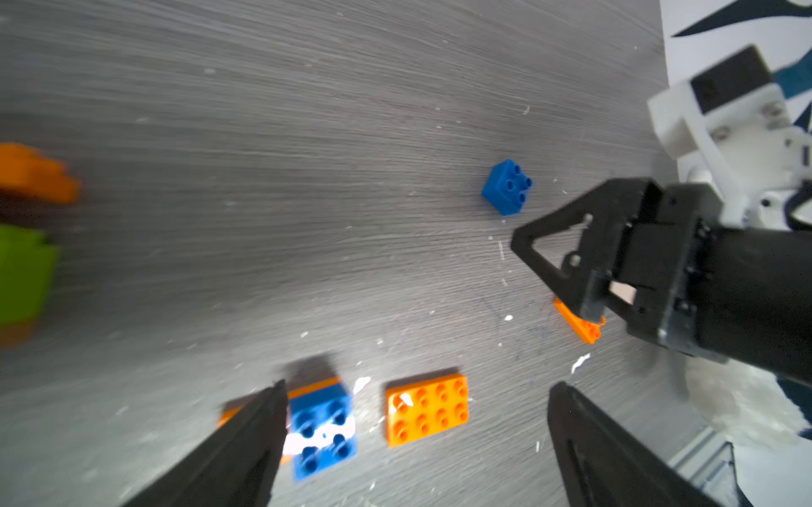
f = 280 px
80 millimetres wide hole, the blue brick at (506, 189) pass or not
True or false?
true
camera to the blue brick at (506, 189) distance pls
Roughly 23.1 centimetres.
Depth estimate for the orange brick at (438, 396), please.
20.0 centimetres or so.
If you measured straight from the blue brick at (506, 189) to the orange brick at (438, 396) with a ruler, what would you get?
approx 15.7 centimetres
